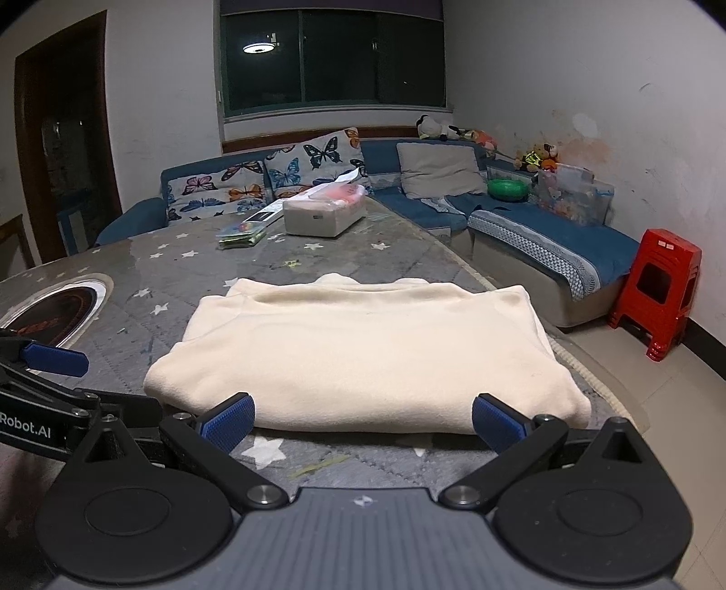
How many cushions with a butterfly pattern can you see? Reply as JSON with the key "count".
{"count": 2}
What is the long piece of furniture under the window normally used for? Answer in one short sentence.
It is normally used for sitting or lounging on.
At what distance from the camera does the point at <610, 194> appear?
Approximately 1.44 meters.
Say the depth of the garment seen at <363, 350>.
Approximately 0.22 meters.
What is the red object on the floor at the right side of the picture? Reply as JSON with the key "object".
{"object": "plastic stool"}
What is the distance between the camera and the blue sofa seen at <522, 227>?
Approximately 1.46 meters.
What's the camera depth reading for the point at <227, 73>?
Approximately 2.11 meters.
